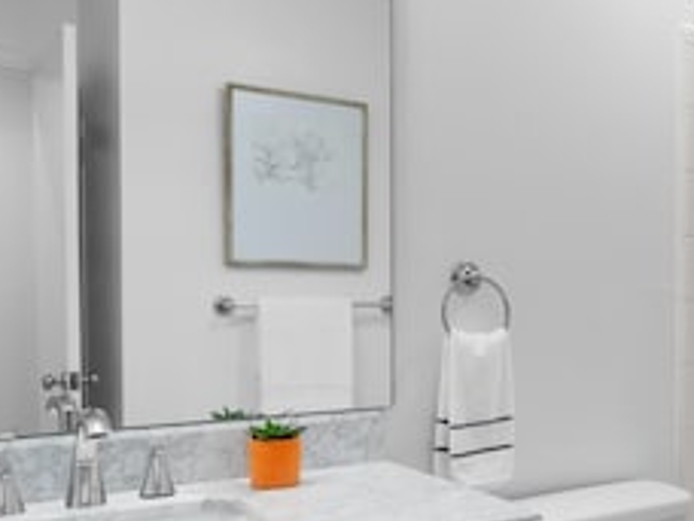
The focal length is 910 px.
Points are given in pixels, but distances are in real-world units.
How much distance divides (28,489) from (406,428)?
63 cm

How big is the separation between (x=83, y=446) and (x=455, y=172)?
83 cm

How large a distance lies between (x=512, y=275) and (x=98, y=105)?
0.82 m

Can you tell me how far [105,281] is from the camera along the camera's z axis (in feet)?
5.22

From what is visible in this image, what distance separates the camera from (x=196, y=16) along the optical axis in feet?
5.47

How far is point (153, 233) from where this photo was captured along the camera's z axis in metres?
1.62

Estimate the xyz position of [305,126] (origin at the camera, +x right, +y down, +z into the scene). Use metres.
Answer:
(-0.06, -0.24, 1.71)

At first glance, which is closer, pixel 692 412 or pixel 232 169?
pixel 232 169

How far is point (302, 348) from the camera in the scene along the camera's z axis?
1.69 meters

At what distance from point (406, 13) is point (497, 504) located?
38.6 inches

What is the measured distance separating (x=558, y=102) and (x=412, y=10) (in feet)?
1.23

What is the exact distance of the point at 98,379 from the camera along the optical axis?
1.57 meters

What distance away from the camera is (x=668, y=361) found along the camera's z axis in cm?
203

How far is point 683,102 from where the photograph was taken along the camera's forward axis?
81.6 inches

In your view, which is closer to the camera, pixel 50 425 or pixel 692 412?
pixel 50 425

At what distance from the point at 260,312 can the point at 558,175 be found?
710mm

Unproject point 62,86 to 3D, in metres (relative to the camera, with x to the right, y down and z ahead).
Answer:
(-0.42, -0.27, 1.59)

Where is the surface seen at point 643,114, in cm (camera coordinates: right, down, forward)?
(69, -34, 204)

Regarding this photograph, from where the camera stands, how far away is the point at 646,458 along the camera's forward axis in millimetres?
1993

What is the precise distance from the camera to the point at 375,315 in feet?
5.73
